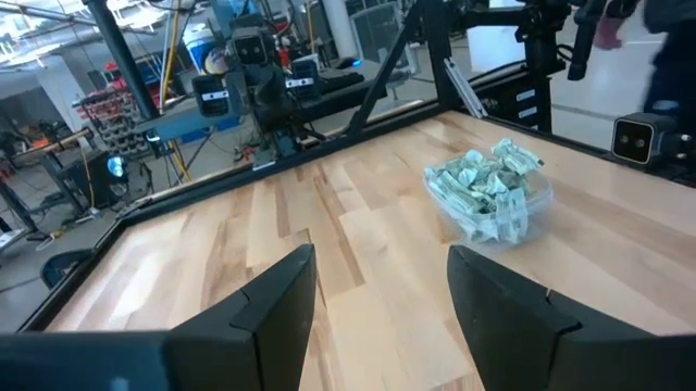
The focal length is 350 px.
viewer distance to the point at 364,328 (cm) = 30.0
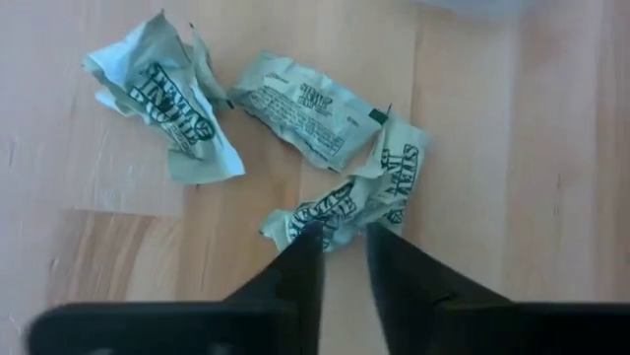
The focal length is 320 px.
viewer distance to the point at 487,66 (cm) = 13.8
